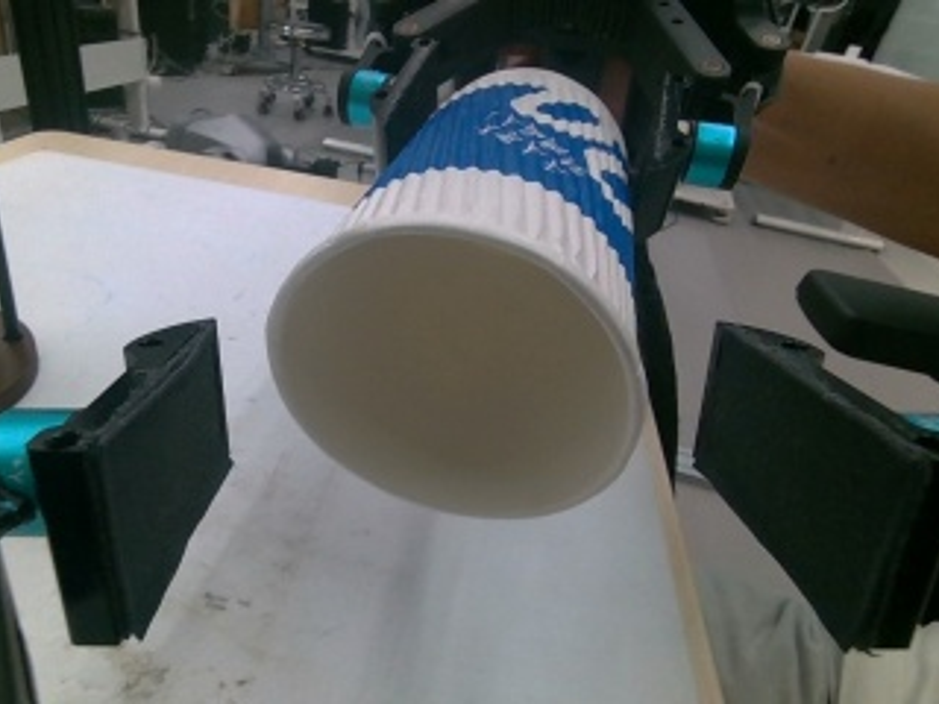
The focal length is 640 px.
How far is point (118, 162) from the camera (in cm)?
55.7
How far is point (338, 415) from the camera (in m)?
0.120
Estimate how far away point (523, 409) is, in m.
0.108
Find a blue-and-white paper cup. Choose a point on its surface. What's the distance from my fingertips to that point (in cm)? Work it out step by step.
Where the fingertips would meet: at (459, 393), depth ≈ 11.4 cm
Blue-and-white paper cup: at (453, 350), depth ≈ 10.5 cm
Ahead = object depth - fingertip depth = 10.5 - 11.4 = -0.9 cm
Right of the fingertips ≈ -0.2 cm
Down from the fingertips ≈ -0.8 cm
Total distance = sqrt(ahead^2 + right^2 + down^2) = sqrt((-0.9)^2 + (-0.2)^2 + (-0.8)^2) = 1.2 cm
